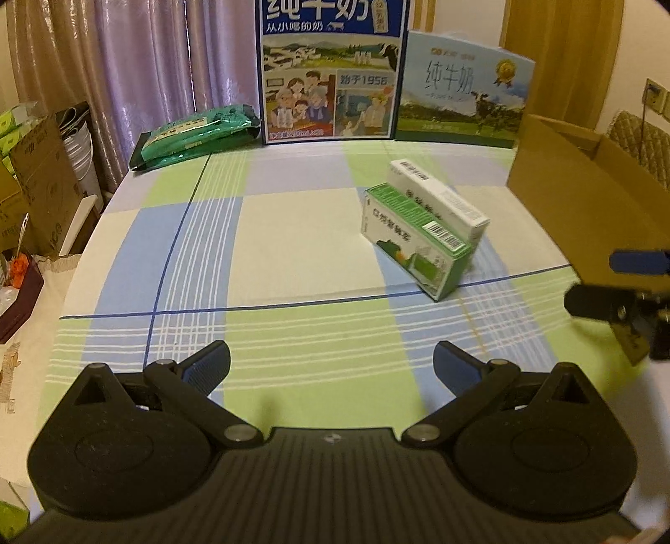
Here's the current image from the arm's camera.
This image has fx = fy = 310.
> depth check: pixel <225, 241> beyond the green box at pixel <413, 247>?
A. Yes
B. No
A
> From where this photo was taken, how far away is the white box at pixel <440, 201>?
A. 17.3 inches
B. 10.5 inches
B
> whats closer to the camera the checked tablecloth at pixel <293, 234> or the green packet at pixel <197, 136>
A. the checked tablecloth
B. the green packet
A
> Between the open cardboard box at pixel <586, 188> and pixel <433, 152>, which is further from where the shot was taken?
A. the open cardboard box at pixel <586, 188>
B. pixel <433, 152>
B
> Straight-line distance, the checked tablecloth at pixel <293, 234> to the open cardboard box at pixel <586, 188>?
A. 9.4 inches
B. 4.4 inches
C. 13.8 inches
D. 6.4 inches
C
